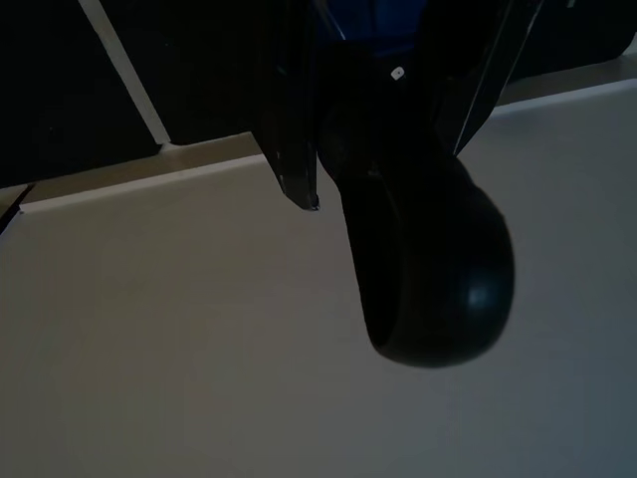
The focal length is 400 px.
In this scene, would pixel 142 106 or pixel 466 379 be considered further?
pixel 142 106

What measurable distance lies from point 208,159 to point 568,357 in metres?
0.639

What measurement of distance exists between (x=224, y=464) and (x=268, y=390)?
3.08 inches

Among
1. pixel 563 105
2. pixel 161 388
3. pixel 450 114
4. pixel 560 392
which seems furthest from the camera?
pixel 563 105

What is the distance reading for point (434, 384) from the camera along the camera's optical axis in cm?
38.3

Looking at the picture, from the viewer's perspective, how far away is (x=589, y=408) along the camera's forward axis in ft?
1.128

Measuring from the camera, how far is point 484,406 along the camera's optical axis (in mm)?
361

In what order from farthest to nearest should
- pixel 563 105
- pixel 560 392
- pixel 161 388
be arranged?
pixel 563 105 > pixel 161 388 > pixel 560 392

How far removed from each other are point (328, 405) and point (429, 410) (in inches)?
3.79

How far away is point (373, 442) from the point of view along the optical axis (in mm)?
359

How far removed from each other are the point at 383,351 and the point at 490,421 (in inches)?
13.60

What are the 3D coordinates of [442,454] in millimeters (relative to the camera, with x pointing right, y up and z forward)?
(106, -181, 342)

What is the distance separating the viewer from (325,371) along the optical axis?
414 millimetres

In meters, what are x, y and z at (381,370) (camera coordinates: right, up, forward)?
(0.063, -0.127, 0.403)

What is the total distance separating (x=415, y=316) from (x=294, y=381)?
0.380 metres

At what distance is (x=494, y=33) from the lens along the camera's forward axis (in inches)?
2.40

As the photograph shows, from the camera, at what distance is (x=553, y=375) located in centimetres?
36.8

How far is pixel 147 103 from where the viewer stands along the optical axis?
2.373ft

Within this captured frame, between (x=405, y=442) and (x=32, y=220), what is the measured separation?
79.7cm

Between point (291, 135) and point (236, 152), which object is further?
point (236, 152)

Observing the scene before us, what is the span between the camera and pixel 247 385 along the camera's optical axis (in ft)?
1.386

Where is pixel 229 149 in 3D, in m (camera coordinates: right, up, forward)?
(-0.170, 0.181, 0.743)

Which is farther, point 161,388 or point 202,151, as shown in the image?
point 202,151
